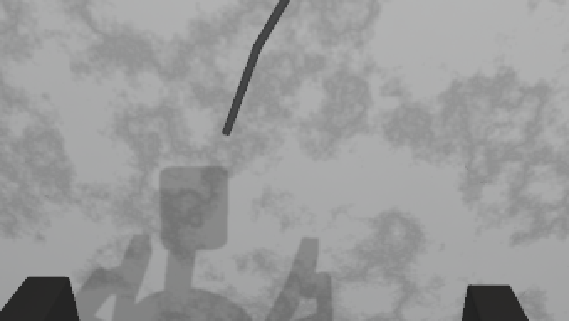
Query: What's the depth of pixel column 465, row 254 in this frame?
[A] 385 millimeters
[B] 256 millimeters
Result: [A] 385 millimeters
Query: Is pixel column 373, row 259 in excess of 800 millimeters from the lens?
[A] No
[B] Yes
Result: [A] No
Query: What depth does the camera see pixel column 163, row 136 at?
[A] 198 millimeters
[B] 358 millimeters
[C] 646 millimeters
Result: [B] 358 millimeters
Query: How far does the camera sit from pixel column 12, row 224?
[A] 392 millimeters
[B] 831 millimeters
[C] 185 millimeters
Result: [A] 392 millimeters
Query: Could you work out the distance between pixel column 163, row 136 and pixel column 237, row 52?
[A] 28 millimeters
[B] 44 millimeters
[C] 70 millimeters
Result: [C] 70 millimeters
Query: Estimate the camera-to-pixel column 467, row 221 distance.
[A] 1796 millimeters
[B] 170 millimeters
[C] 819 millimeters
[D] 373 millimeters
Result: [D] 373 millimeters
